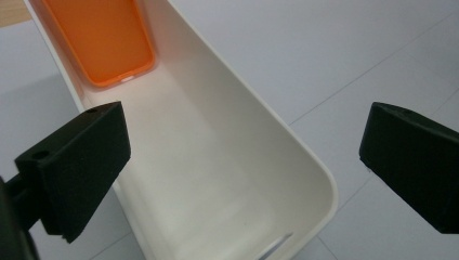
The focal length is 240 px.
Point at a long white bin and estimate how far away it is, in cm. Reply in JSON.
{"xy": [225, 187], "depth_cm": 21.0}
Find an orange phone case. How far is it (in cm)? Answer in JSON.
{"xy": [101, 26], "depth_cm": 22.5}
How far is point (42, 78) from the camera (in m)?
0.25
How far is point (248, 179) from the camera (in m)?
0.21
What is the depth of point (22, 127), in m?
0.22
